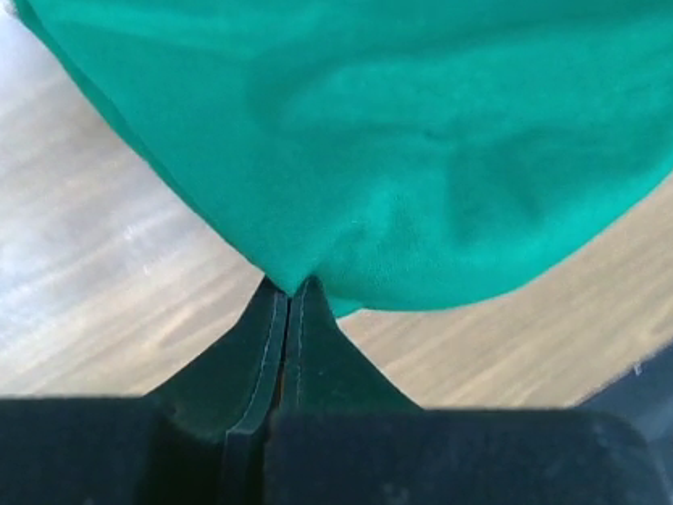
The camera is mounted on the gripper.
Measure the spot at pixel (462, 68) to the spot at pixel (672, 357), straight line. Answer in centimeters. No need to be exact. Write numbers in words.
thirty centimetres
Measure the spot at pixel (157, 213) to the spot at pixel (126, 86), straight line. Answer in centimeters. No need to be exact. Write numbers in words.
seven centimetres
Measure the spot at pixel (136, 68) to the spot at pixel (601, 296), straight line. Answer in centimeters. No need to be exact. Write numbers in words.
twenty-nine centimetres
